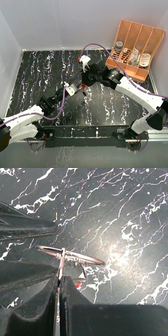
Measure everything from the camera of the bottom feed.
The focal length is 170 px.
camera-to-point at [115, 236] distance: 0.382 meters
the point at [119, 179] distance to camera: 0.387 meters
measured distance the point at [119, 179] to the point at [21, 189]: 0.220 meters
the point at [146, 241] camera range: 0.379 meters
